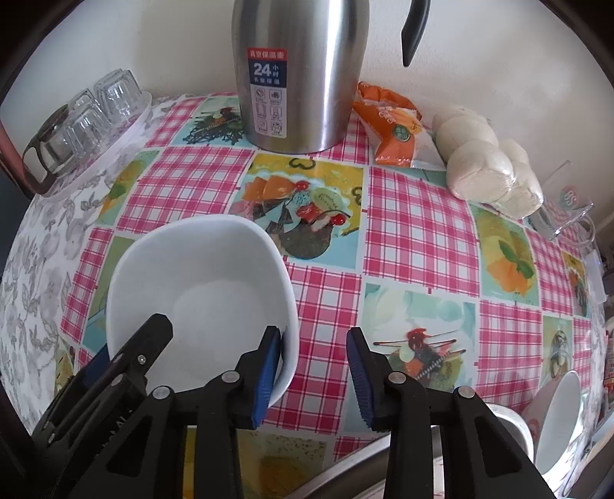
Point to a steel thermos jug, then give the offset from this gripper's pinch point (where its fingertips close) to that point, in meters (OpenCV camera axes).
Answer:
[299,73], offset (-0.010, -0.196, 0.012)

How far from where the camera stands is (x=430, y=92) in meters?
0.25

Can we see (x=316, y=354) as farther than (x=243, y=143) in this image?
No

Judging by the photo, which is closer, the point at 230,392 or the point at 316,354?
the point at 230,392

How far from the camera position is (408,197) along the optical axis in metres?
0.21

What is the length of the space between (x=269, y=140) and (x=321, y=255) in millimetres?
135

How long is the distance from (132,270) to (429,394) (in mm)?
163

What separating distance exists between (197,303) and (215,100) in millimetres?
301

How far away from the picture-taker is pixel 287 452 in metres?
0.13

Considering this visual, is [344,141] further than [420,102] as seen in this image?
No

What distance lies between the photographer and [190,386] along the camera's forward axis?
14.1 cm

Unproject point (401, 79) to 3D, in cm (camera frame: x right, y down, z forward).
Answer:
(13.3, -28.2, 24.3)

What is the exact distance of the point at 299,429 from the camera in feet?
0.45

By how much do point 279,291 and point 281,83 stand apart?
168 millimetres

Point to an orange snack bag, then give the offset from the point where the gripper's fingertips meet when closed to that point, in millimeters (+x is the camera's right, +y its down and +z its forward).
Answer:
[392,127], offset (81, -182, 68)

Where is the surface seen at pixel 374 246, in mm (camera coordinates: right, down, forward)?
(53, -20, 191)

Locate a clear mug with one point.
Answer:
[568,215]

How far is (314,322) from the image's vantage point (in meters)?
0.17

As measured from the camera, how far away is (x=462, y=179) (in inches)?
7.56

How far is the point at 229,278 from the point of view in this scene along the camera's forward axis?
0.17m
